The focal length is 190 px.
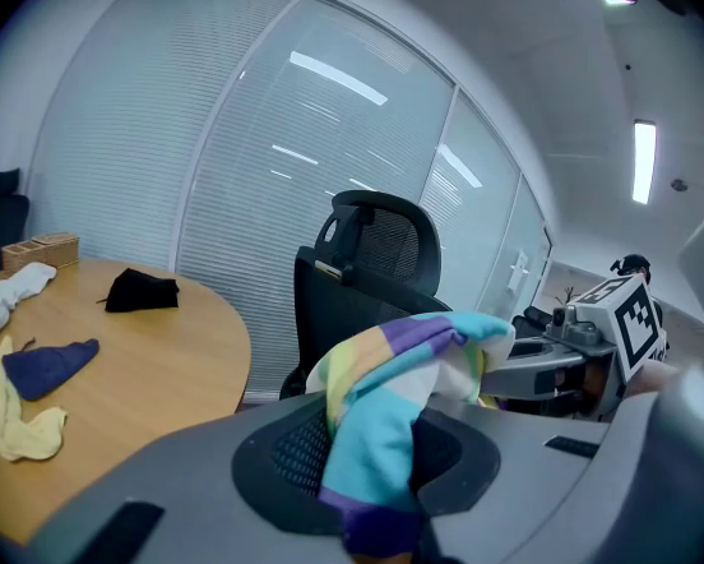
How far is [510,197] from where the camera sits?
4.653 feet

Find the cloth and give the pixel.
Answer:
[394,405]

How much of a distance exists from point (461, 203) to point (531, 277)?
2.019 m

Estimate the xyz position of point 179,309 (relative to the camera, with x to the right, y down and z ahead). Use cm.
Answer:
(-49.2, 7.0, 43.9)

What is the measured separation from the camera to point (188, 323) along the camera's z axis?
0.403 metres

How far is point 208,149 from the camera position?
598 mm

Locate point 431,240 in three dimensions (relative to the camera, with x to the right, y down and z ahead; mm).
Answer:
(136, -72, 313)

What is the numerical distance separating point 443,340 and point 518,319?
97.01 inches

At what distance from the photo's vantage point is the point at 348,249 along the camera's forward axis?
14.42 inches

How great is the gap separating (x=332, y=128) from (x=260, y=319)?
97.2 cm

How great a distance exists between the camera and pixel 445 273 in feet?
4.262

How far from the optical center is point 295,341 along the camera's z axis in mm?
1000

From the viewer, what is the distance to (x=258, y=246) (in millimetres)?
801

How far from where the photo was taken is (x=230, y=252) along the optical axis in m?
0.755

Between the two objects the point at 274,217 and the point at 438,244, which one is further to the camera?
the point at 274,217

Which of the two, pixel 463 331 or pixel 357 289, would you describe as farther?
pixel 357 289

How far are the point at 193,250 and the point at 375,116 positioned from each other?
106.0 cm

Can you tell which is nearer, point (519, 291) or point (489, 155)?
point (489, 155)
